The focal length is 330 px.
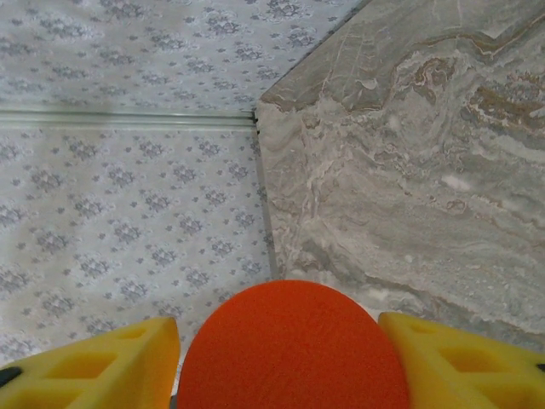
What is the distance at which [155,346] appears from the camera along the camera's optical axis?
78 millimetres

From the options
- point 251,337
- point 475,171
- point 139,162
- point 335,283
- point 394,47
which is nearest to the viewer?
point 251,337

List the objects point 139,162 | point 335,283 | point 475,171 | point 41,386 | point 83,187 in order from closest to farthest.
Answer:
point 41,386 < point 475,171 < point 335,283 < point 83,187 < point 139,162

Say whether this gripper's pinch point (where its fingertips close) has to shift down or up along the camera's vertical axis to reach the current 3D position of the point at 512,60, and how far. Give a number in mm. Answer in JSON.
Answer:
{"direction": "up", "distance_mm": 165}

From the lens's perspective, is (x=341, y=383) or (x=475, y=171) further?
(x=475, y=171)

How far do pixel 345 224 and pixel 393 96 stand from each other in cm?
20.0

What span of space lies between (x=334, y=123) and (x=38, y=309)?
609mm

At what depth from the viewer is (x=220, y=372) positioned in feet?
0.257

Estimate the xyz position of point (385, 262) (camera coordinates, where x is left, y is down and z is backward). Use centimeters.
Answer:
(-15.3, 7.9, -45.4)

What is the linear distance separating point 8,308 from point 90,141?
334 mm

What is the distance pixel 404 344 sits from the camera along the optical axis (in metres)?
0.075

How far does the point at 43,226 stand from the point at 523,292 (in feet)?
2.385

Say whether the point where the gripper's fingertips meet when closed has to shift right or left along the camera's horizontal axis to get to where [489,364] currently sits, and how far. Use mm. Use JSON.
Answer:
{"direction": "right", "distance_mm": 44}

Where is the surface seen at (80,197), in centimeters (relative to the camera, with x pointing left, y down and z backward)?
(37.6, -1.5, -64.3)

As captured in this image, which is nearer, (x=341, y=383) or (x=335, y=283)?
(x=341, y=383)

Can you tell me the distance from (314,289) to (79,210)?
0.673 meters

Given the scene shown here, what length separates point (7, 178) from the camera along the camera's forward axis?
59.5 centimetres

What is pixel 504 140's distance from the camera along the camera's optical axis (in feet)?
1.013

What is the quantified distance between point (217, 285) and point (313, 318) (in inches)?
27.22

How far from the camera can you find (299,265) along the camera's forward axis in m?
0.652

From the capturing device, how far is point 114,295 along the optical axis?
0.648 metres

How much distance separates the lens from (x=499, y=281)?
1.064 feet

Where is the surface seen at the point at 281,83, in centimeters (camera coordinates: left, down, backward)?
(-1.5, -23.7, -64.7)

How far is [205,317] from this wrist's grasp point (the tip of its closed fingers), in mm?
679

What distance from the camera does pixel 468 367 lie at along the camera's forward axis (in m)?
0.072

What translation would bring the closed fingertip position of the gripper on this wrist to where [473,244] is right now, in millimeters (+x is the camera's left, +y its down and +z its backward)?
(-208, 5, -250)

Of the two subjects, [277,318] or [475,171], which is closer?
[277,318]
